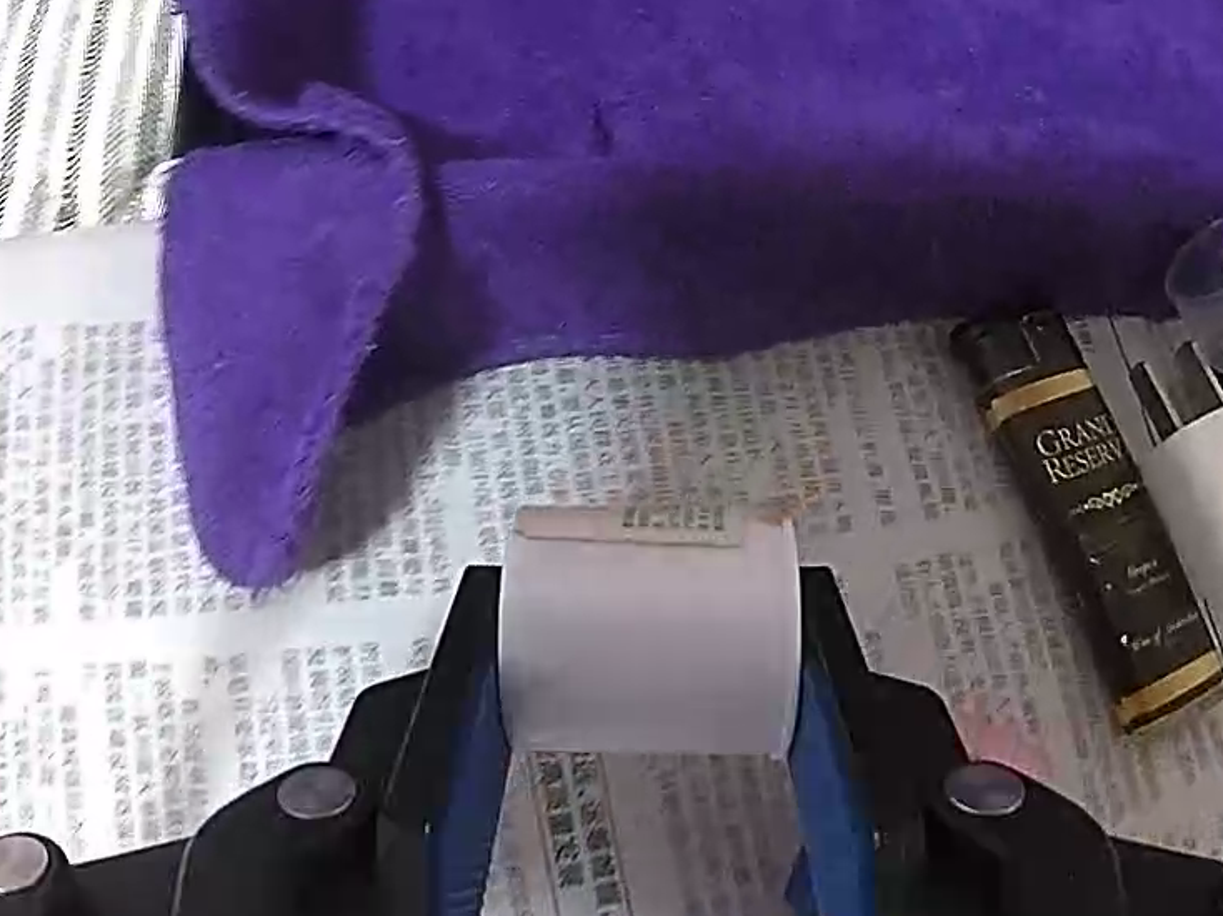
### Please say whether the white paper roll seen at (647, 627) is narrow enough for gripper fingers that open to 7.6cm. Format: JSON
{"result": true}

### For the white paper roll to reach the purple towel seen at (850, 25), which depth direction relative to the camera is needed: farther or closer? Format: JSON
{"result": "farther"}

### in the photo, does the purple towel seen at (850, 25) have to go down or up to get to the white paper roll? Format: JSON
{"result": "down"}

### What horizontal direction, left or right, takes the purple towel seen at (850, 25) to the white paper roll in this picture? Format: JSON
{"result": "left"}

